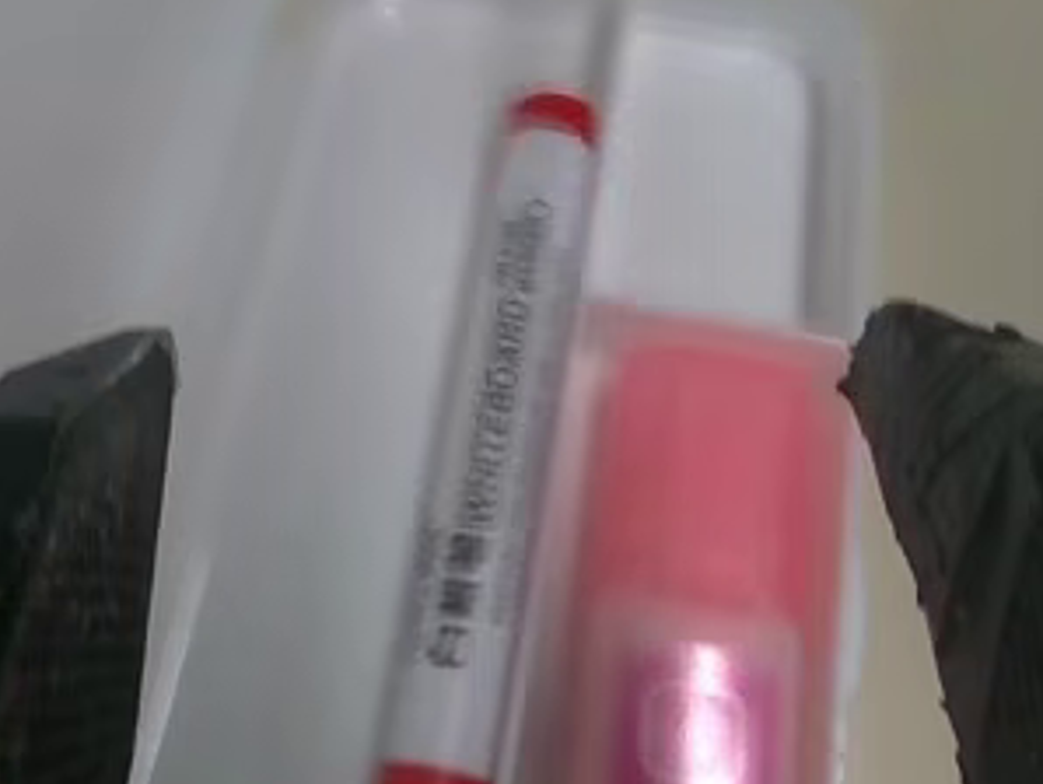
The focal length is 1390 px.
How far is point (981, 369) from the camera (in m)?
0.09
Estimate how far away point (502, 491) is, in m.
0.18
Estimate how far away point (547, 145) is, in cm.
20.2
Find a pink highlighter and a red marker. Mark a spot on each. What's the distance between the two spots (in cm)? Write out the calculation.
Pink highlighter: at (705, 635), depth: about 16.2 cm
Red marker: at (456, 652), depth: about 17.2 cm
Difference in the image plane: about 2.9 cm
Depth difference = 17.2 - 16.2 = 1.0 cm
Total distance = sqrt(difference in the image plane^2 + depth difference^2) = sqrt(2.9^2 + 1.0^2) = 3.1 cm
